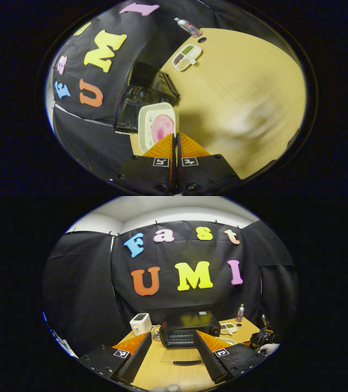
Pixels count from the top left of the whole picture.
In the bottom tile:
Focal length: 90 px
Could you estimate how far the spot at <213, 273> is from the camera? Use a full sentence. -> The spot at <213, 273> appears at a camera distance of 737 mm.
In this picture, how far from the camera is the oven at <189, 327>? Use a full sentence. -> The distance from the camera to the oven at <189, 327> is 396 mm.
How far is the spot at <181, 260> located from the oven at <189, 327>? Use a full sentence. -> The distance of the spot at <181, 260> from the oven at <189, 327> is about 657 mm.
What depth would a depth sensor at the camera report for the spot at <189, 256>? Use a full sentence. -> The depth of the spot at <189, 256> is 733 mm.
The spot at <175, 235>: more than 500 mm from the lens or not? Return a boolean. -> True
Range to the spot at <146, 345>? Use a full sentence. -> From the lens, the spot at <146, 345> is about 108 mm away.
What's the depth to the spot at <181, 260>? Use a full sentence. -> The spot at <181, 260> sits 749 mm from the camera.
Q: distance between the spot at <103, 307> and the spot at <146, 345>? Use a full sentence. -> The distance of the spot at <103, 307> from the spot at <146, 345> is about 808 mm.
